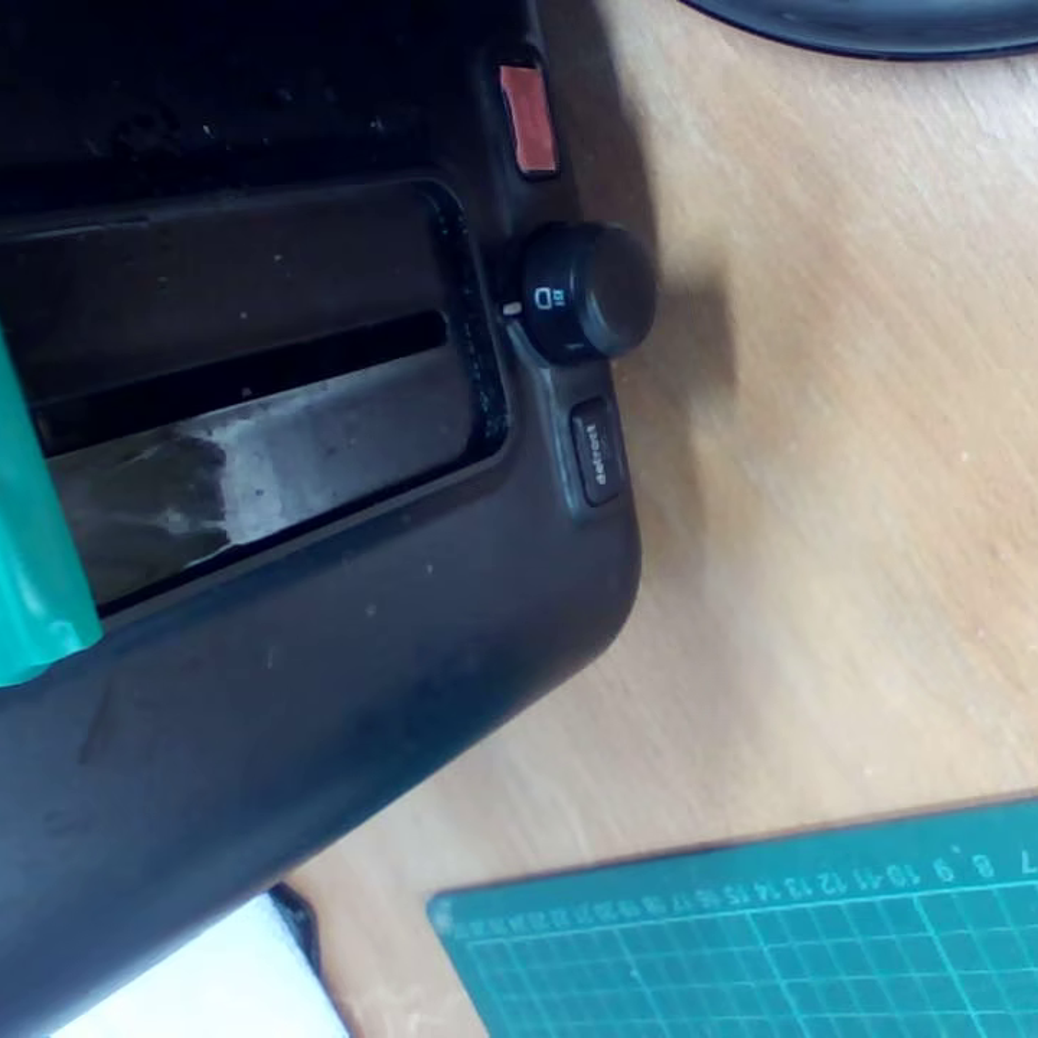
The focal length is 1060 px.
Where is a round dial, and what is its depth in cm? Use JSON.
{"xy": [583, 291], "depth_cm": 28.0}
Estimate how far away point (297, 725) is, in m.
0.240
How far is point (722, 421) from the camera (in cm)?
34.6
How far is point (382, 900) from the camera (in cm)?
55.8
